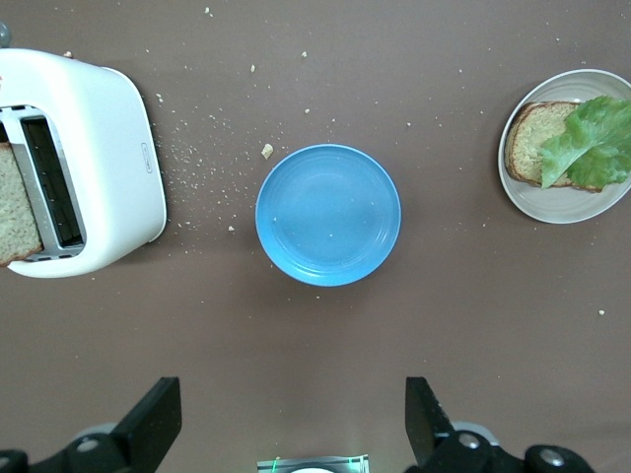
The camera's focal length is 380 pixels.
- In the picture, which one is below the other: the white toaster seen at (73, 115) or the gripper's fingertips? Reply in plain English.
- The gripper's fingertips appear below the white toaster seen at (73, 115) in the picture.
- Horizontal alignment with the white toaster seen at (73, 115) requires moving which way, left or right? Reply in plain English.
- Should be left.
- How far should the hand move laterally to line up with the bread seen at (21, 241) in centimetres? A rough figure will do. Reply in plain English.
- 28 centimetres left.
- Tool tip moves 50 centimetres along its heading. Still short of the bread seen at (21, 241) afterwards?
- No.
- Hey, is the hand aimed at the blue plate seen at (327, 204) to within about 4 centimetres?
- No.
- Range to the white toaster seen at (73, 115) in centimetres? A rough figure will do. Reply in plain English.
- Its depth is about 36 centimetres.
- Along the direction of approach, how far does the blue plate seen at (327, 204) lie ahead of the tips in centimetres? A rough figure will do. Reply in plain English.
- Estimated 38 centimetres.
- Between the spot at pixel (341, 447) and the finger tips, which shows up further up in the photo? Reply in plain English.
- In the photo, the finger tips appear further up.
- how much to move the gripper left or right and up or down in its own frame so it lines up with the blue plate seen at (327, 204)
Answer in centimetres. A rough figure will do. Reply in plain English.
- Move the gripper 2 centimetres right and 8 centimetres up.
